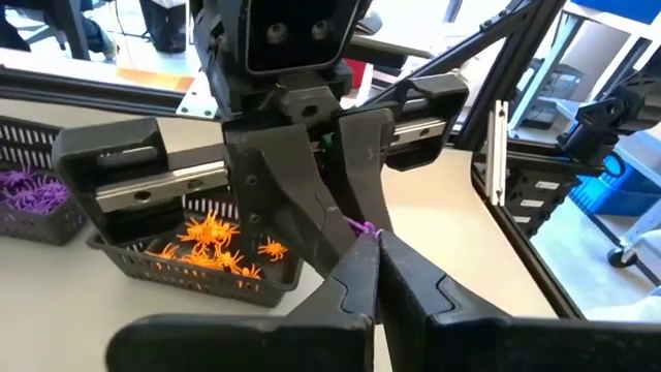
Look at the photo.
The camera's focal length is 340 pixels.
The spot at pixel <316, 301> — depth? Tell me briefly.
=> From the lens, the spot at pixel <316, 301> is about 6.2 centimetres away.
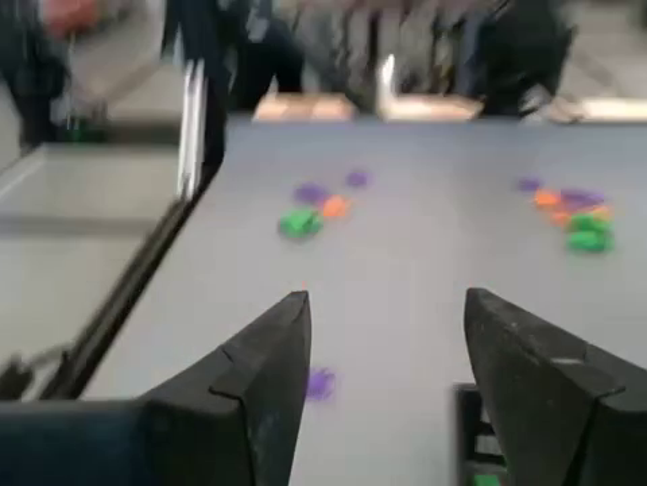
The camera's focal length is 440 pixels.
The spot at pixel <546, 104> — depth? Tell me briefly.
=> From the lens, the spot at pixel <546, 104> is about 51.7 centimetres away.
